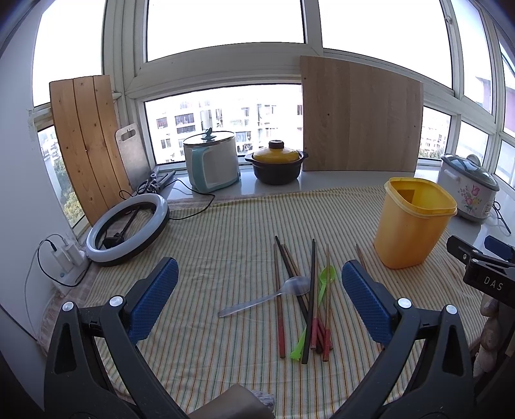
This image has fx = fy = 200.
**Question:** For the yellow lid at 276,154 and the green spoon at 295,354 to be equally far from the camera by moving only the green spoon at 295,354, should the green spoon at 295,354 go toward the camera or away from the camera?
**Answer:** away from the camera

**Question:** If a printer prints this photo starting from its top edge, which of the metal spoon at 297,285 or the yellow lid at 276,154 gets printed first?
**Answer:** the yellow lid

**Question:** Would a small pan to the right move the wooden board at 362,112 closer to the edge of the picture?
**Answer:** no

